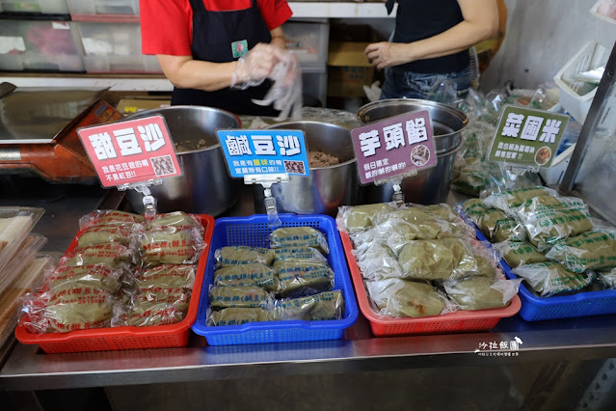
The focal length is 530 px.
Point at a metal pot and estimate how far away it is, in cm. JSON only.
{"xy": [194, 163], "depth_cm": 107.9}
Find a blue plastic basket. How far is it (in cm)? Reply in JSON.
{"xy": [276, 328], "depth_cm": 89.4}
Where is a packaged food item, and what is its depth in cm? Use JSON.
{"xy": [552, 278], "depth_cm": 93.4}
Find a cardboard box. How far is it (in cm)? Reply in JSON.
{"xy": [348, 69], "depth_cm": 273.7}
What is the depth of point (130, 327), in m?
0.88
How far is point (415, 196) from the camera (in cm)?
118.2
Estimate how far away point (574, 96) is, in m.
1.25
